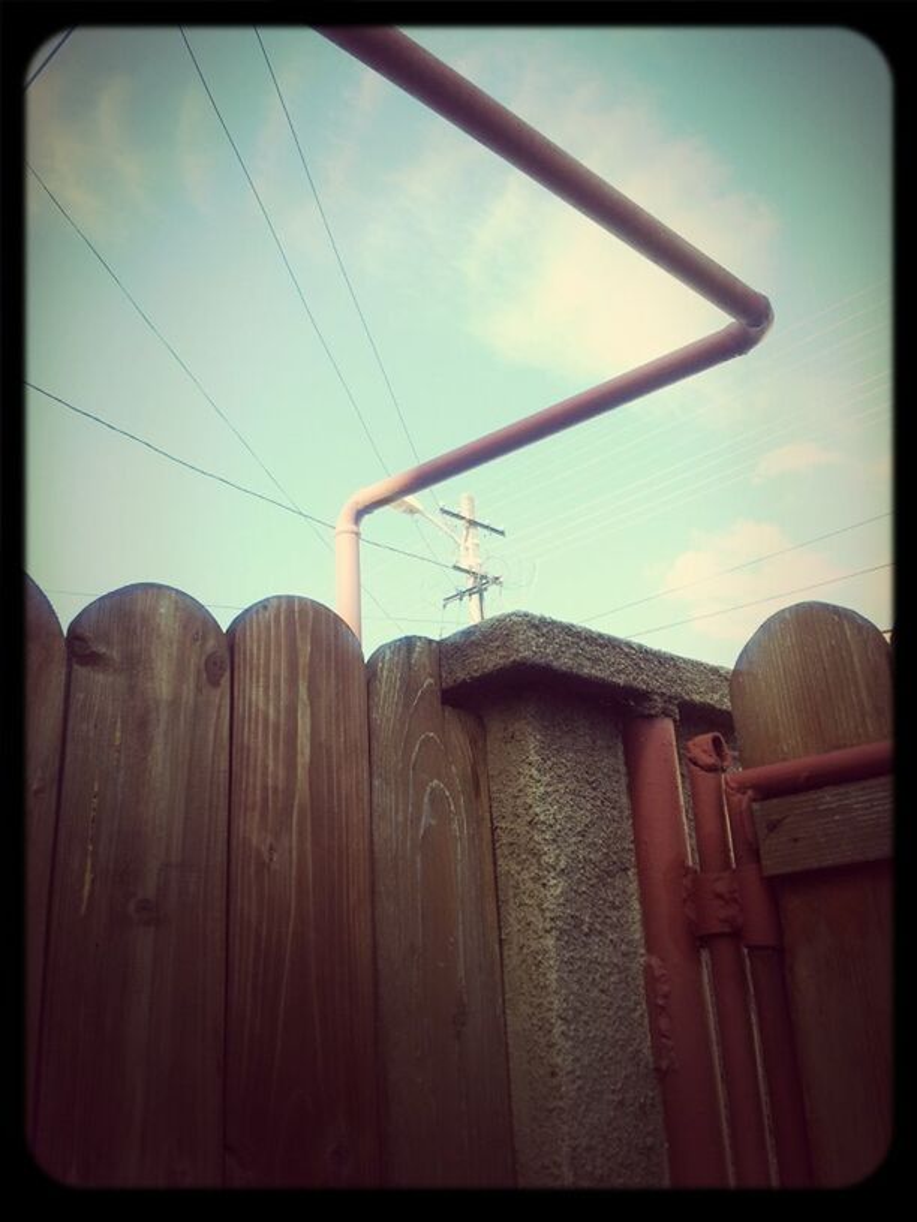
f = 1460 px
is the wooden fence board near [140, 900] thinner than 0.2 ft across Nope
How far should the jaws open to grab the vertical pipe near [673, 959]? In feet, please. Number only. 0.2
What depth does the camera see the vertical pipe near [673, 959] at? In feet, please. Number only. 5.4
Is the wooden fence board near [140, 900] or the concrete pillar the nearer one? wooden fence board
